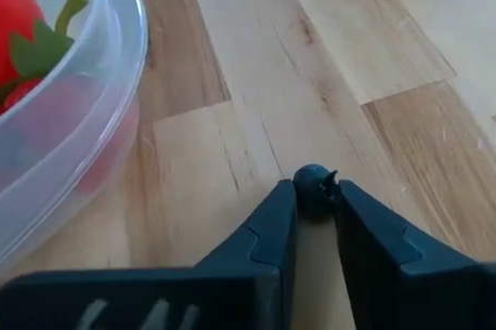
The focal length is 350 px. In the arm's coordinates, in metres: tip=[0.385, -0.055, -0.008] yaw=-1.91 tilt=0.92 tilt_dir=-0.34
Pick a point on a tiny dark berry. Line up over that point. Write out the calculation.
Tiny dark berry: pixel (311, 179)
Where the gripper would land: (321, 197)
Offset right in the picture ≈ -0.004 m
Offset up in the picture ≈ 0.004 m
Picture right, in the arm's axes = (cos(yaw), sin(yaw)) = (cos(-1.91), sin(-1.91)) = (-0.333, -0.943)
Picture up, in the arm's axes = (-sin(yaw), cos(yaw)) = (0.943, -0.333)
Move = offset right × picture right + offset up × picture up = -0.004 × (-0.333, -0.943) + 0.004 × (0.943, -0.333) = (0.005, 0.002) m
New position = tip + move = (0.385, -0.055) + (0.005, 0.002) = (0.390, -0.053) m
Length of the move = √(0.005² + 0.002²) = 0.005 m
Already lined up (within 0.02 m)? 0.005 < 0.02, so yes
